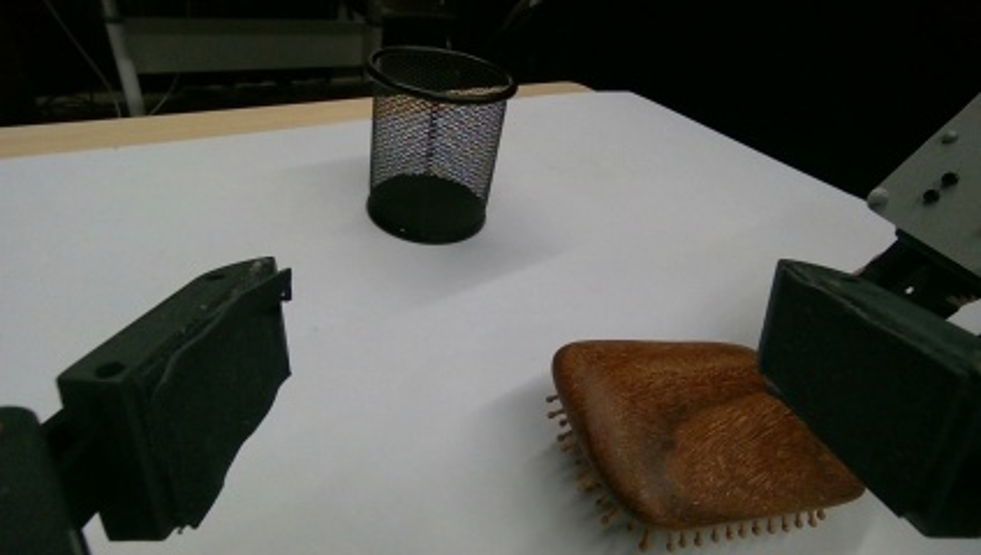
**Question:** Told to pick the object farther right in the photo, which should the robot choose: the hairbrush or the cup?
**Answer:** the hairbrush

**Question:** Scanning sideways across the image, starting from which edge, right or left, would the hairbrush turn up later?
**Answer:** left

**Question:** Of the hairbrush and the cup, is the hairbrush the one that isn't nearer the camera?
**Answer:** no

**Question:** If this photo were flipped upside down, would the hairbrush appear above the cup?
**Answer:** yes

